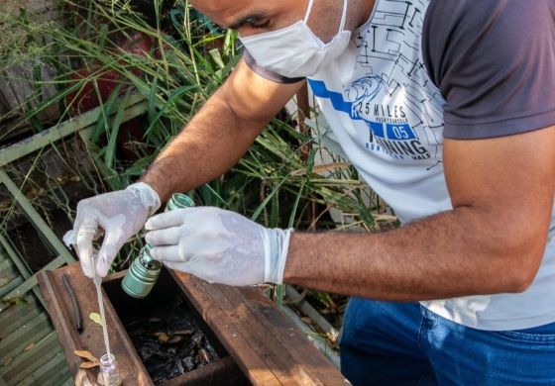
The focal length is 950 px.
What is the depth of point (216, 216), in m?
1.044
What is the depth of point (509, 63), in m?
0.912
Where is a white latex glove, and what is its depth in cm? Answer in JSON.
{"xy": [218, 245], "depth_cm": 103.3}
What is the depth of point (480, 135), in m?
0.946
